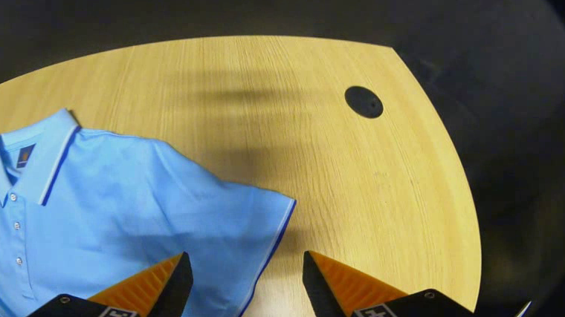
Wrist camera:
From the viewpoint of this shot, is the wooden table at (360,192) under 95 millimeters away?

No

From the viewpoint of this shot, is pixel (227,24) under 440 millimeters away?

Yes

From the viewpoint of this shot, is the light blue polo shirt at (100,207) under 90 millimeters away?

No

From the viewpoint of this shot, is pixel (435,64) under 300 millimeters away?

No

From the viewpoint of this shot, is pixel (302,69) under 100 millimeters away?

No

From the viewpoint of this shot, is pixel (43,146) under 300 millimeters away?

Yes

